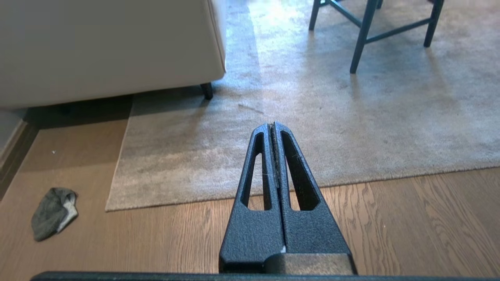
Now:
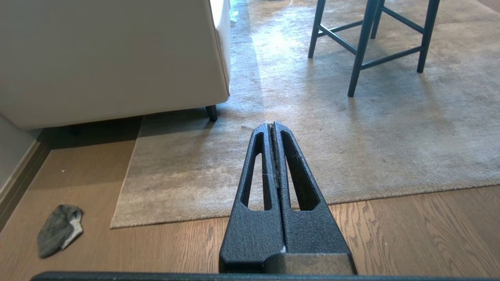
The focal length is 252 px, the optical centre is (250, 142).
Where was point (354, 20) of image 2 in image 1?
out of view
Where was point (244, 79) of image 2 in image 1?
[241, 54]
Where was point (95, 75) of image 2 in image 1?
[79, 51]
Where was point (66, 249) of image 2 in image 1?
[62, 232]
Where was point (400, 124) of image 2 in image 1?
[403, 103]
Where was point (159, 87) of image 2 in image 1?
[150, 64]
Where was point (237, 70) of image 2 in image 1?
[233, 43]
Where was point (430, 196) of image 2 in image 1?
[431, 178]
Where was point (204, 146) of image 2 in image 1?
[199, 126]
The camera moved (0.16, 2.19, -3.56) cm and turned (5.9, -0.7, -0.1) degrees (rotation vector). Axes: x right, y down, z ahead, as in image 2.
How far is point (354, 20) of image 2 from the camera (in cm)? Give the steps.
In image 1: out of view, so can't triangulate
Depth by eye ≈ 156.0 cm
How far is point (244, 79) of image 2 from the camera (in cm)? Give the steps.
In image 1: (241, 54)
Lens distortion: small
Without the rotation = (241, 54) rotated by (-5.9, 0.7, 0.1) degrees = (244, 82)
Parallax in y = 82 - 79 = 3 px, too small to triangulate
Depth by eye ≈ 127.9 cm
